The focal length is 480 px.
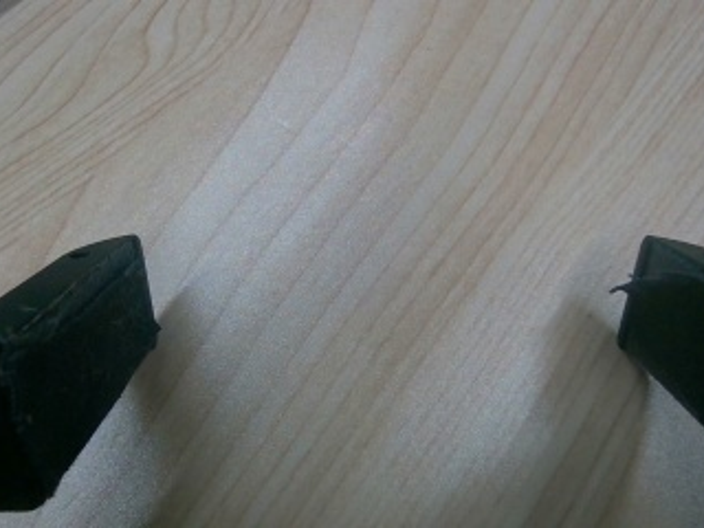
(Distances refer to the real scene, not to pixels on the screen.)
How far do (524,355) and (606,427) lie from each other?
0.02 m

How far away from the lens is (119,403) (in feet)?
0.29

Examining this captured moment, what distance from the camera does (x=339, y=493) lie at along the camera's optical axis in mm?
84

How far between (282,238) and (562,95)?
7.8 centimetres

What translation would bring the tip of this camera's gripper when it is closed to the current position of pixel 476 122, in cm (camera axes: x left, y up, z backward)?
(-2.0, 3.6, -0.4)

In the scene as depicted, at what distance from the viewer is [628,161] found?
111mm

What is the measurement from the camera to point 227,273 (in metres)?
0.10

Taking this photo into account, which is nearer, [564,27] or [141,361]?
[141,361]

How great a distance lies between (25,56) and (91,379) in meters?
0.10

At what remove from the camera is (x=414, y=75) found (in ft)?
0.40

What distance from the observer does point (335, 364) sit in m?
0.09

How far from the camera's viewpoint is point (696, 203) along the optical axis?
0.351ft

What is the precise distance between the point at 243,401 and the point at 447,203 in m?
0.06

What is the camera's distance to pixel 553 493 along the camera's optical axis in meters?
0.08

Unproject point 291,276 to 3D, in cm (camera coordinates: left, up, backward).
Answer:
(1.3, -0.3, -10.0)

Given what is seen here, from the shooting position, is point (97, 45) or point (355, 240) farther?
point (97, 45)

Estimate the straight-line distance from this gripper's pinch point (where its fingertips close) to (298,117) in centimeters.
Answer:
4.4

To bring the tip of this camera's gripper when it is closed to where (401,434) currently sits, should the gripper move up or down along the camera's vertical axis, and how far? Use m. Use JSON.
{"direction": "down", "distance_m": 0.029}

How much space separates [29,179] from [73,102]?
23mm

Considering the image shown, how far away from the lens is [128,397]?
0.09 m

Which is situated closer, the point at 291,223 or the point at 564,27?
the point at 291,223

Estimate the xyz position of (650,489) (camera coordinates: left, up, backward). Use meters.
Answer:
(-0.053, -0.040, -0.084)

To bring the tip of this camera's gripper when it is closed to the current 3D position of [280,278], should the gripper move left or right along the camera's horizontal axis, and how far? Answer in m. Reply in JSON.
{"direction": "left", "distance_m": 0.025}

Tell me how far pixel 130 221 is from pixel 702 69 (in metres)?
0.15

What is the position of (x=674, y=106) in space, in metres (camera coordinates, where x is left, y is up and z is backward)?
(-0.080, 0.039, -0.118)
